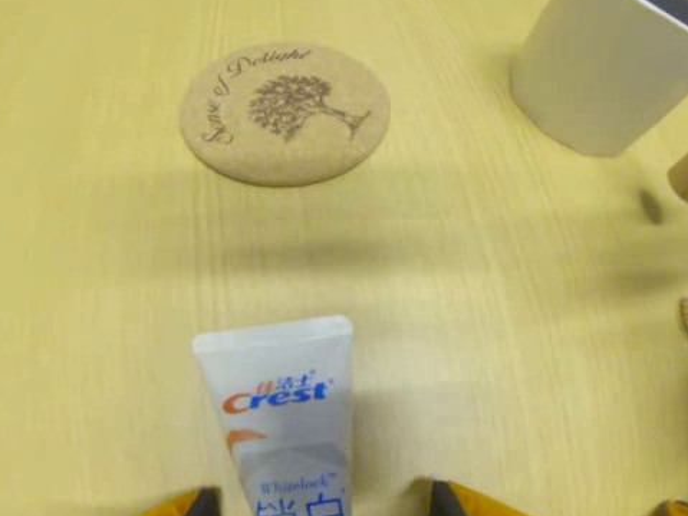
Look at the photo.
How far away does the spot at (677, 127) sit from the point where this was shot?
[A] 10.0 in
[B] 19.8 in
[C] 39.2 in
[A] 10.0 in

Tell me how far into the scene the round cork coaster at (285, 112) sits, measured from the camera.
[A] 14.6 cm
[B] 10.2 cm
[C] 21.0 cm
[C] 21.0 cm

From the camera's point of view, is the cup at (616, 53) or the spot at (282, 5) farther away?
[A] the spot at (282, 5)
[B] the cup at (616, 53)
[A] the spot at (282, 5)

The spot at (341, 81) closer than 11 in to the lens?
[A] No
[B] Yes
[B] Yes

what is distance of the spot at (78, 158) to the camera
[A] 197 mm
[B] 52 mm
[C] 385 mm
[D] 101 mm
[A] 197 mm

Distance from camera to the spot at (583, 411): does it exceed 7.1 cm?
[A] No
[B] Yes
[B] Yes

